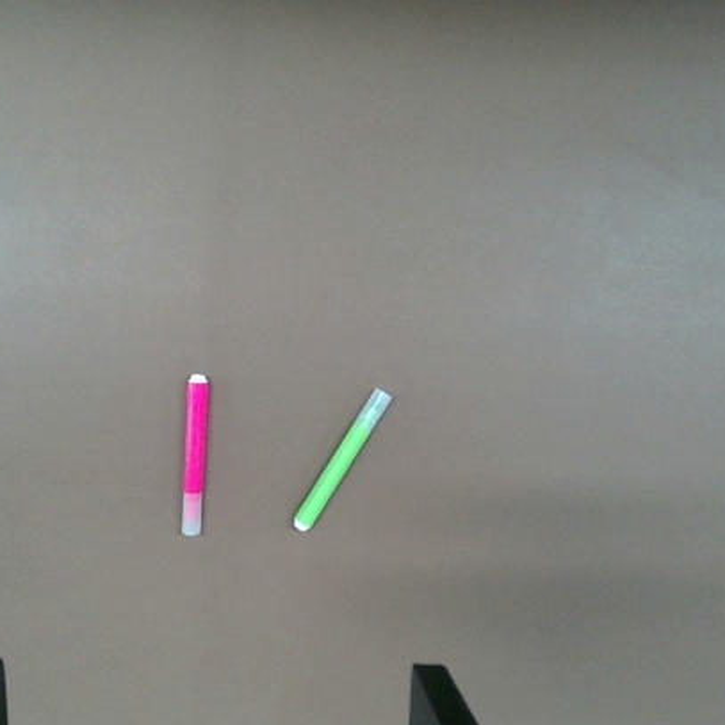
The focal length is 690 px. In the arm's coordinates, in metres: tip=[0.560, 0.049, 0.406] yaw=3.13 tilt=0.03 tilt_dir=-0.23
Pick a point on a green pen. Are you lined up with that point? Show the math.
Green pen: at (341, 462)
Going straight down, the gripper lands at: (258, 448)
Offset right in the picture ~ 0.067 m
Offset up in the picture ~ -0.010 m
Picture right, in the arm's axes = (cos(yaw), sin(yaw)) = (cos(3.13), sin(3.13)) = (-1.000, 0.012)
Picture up, in the arm's axes = (-sin(yaw), cos(yaw)) = (-0.012, -1.000)
Move = offset right * picture right + offset up * picture up = 0.067 * (-1.000, 0.012) + (-0.010) * (-0.012, -1.000) = (-0.067, 0.011) m
Target = tip + move = (0.560, 0.049) + (-0.067, 0.011) = (0.493, 0.060) m
Distance to move = sqrt((-0.067)**2 + 0.011**2) = 0.068 m
Lined up (within 0.02 m)? 0.068 >= 0.02, so no
